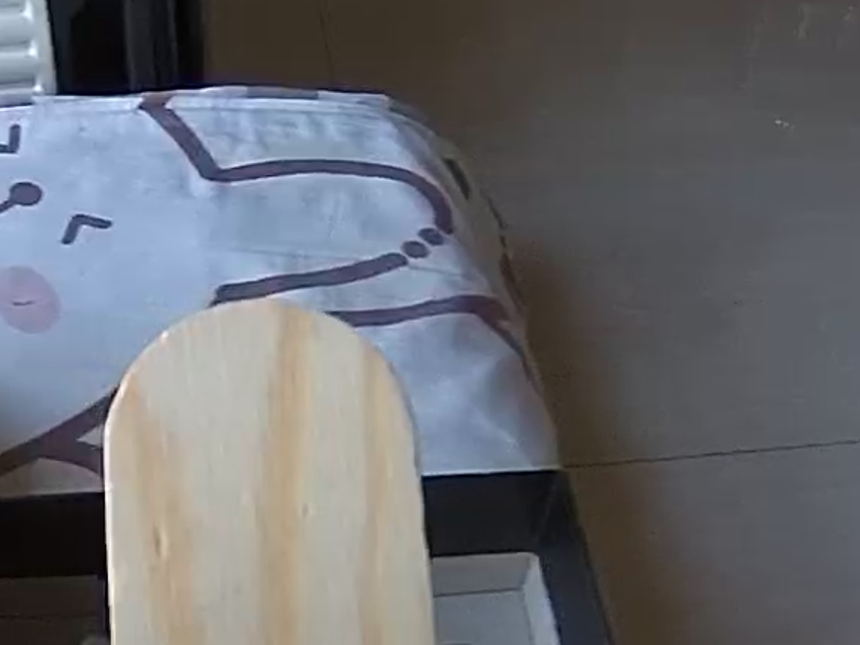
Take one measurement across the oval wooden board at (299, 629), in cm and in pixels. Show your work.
Actual span ≈ 3.9 cm
Endpoints: (109, 635), (436, 626)
Span in pixels = √((436 − 109)² + (635 − 626)²) = 327 px
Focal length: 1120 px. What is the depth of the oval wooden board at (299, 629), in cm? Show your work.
Distance = focal length × actual span ÷ span in pixels = 1120 × 3.9 ÷ 327 = 13.4 cm
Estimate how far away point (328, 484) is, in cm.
13.7
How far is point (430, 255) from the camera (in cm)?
53.1
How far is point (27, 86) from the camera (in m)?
0.62
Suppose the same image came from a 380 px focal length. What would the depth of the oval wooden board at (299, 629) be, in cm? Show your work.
Distance = focal length × actual span ÷ span in pixels = 380 × 3.9 ÷ 327 = 4.5 cm
